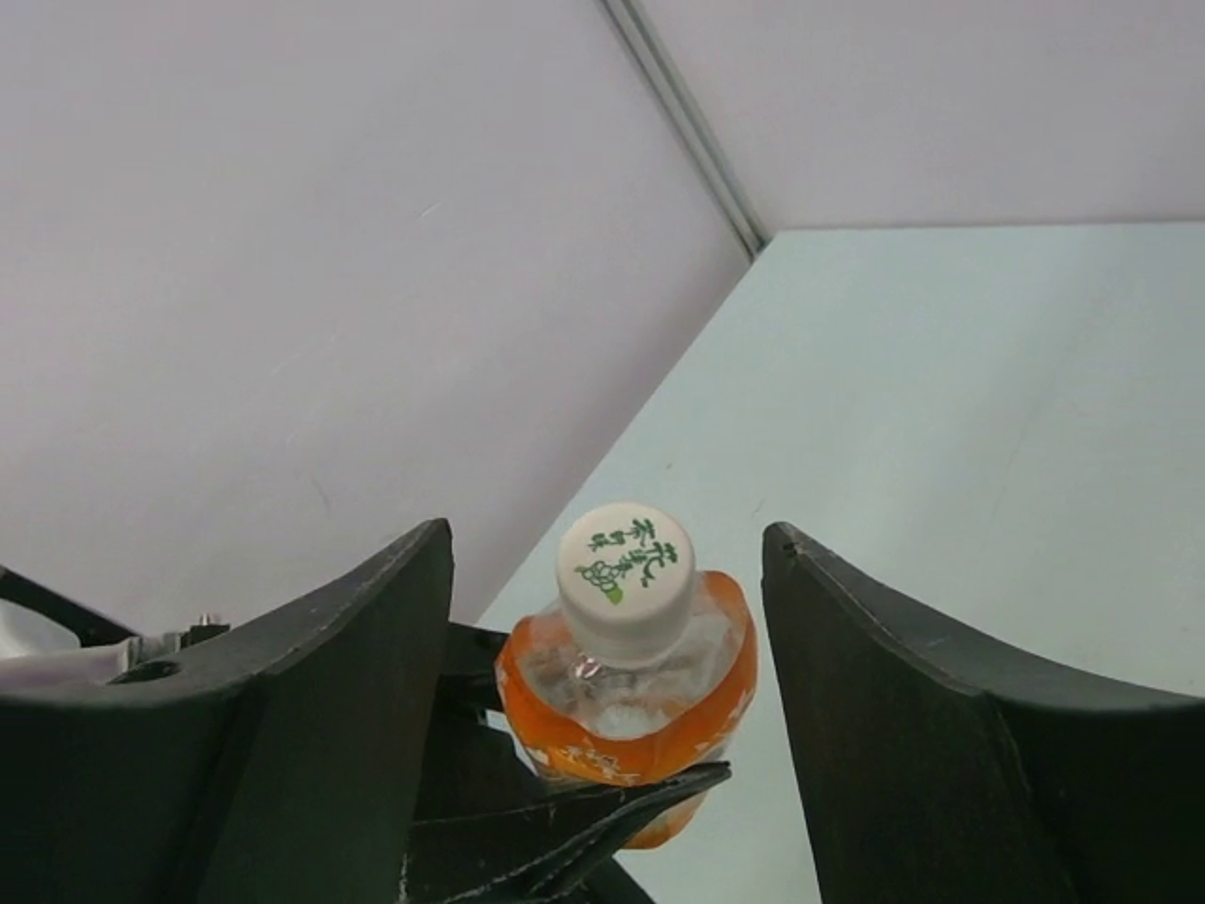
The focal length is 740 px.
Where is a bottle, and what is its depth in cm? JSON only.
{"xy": [629, 678], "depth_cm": 16.9}
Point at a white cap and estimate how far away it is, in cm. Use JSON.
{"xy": [626, 556], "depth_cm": 15.0}
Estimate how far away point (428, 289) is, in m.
0.777
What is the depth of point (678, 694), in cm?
17.3
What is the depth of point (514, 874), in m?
0.224
